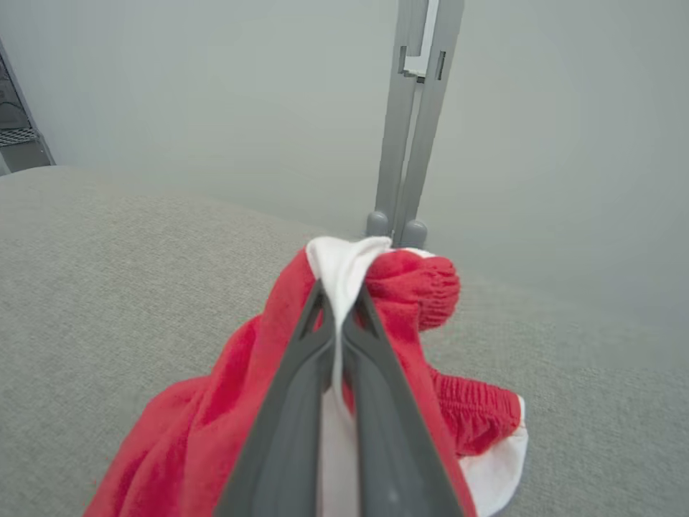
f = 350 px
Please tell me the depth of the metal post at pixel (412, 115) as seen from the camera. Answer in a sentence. The metal post at pixel (412, 115) sits about 541mm away.
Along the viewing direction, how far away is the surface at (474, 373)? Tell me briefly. 237mm, roughly.
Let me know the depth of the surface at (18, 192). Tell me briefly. Maybe 397mm.
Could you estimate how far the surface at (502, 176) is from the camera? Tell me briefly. Close to 538mm.
